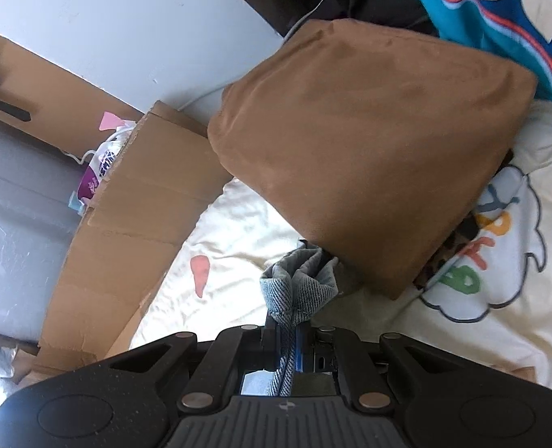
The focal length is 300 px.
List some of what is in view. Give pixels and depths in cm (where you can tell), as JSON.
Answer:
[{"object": "brown folded garment", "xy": [372, 153], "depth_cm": 25.8}, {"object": "teal printed cloth", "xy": [535, 20]}, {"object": "jeans", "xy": [300, 285], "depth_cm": 11.9}]

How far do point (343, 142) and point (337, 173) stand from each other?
1.22 inches

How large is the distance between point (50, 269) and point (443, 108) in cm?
78.5

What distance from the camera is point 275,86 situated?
34.0 cm

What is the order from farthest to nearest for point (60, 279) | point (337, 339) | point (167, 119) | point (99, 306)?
point (99, 306)
point (60, 279)
point (167, 119)
point (337, 339)

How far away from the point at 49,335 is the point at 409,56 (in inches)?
37.55

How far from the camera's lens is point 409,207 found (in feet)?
0.801

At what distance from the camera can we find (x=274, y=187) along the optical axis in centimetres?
30.3

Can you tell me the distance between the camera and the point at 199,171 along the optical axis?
50.0 cm

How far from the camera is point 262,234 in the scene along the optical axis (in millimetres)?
434

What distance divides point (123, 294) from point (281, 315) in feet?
2.090

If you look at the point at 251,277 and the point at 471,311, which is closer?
the point at 471,311

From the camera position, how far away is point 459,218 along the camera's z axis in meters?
0.227

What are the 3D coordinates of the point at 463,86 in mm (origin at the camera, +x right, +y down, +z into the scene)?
(177, -135, 224)

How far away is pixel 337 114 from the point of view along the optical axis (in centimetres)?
27.9

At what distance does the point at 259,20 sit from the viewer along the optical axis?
1.274 ft

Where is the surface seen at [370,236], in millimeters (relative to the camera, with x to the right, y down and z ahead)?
(86, 11, 261)

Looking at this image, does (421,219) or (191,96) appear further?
(191,96)
